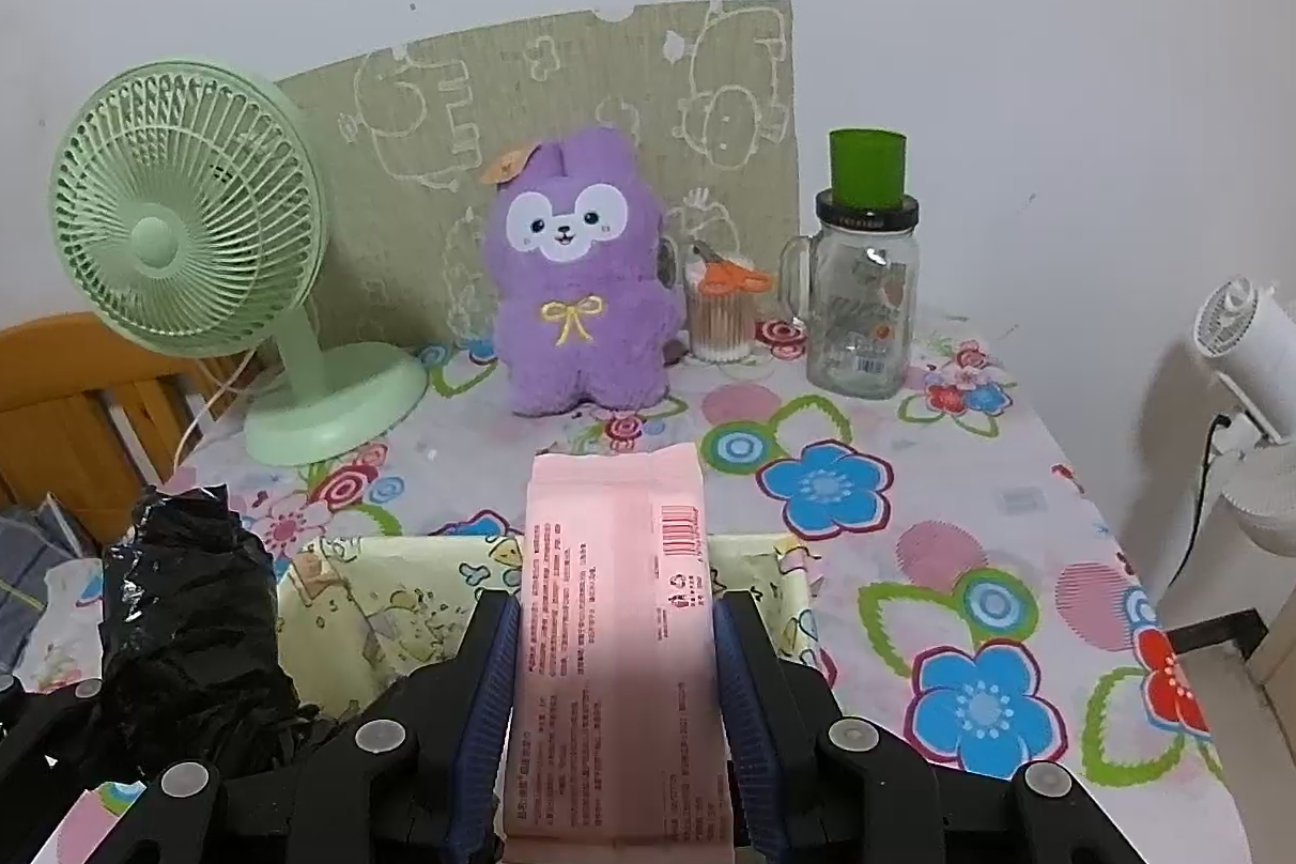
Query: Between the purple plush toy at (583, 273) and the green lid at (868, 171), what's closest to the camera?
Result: The green lid is nearer.
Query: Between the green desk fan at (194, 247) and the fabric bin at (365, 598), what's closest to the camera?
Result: The fabric bin is nearer.
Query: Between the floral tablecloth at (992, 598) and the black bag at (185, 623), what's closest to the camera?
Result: The black bag is nearer.
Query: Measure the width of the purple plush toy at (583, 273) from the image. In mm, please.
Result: I'd estimate 123 mm.
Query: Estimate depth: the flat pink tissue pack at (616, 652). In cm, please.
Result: I'd estimate 11.4 cm.
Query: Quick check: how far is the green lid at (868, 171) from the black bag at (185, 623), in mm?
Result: Roughly 414 mm.
